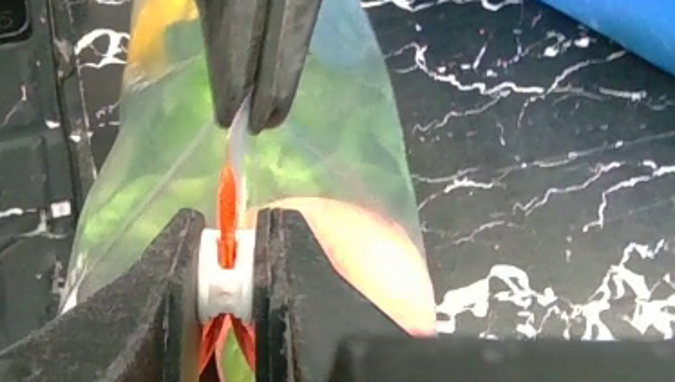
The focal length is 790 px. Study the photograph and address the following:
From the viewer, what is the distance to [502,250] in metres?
0.44

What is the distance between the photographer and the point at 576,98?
47.5 cm

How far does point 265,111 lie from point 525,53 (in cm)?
37.2

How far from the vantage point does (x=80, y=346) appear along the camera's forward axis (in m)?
0.08

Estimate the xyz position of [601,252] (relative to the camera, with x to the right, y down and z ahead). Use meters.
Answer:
(0.142, 0.032, 0.440)

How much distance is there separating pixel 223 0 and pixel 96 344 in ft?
0.24

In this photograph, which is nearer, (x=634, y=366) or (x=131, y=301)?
(x=634, y=366)

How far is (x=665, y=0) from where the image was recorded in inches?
16.54

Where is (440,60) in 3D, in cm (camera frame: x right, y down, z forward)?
(6.2, -8.0, 47.8)

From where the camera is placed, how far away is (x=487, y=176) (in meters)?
0.45

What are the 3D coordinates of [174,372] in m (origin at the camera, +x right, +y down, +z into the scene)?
(-0.023, 0.026, 0.113)

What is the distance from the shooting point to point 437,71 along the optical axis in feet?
1.56

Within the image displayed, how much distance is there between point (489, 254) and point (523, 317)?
37 mm

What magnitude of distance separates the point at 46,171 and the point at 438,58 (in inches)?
9.46

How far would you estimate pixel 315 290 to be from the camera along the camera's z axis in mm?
103

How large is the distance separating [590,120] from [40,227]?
12.60 inches

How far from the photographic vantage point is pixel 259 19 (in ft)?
0.45

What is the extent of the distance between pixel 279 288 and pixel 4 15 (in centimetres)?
42.5

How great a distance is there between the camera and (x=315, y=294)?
10.0cm
